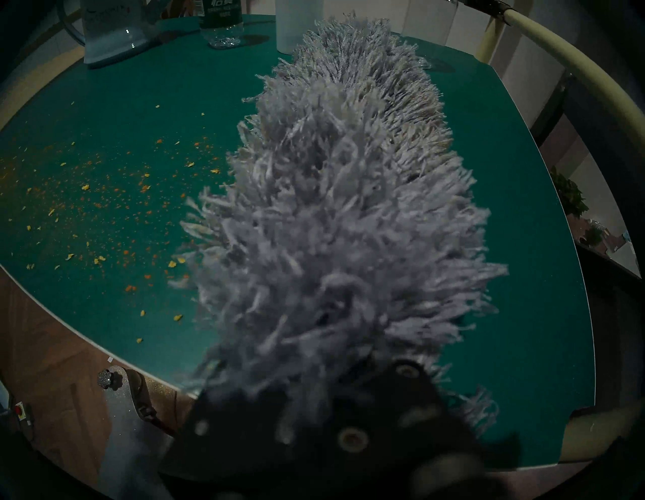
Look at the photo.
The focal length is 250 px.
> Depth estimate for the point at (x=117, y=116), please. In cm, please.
20.1 centimetres or so.
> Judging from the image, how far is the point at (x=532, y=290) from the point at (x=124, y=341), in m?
0.228 metres
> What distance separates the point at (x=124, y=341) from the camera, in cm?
Somewhere near 10.4 centimetres.
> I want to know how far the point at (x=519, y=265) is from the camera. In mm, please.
Its depth is about 142 millimetres.
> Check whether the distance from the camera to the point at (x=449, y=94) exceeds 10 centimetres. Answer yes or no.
yes
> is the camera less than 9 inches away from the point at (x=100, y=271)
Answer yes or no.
yes
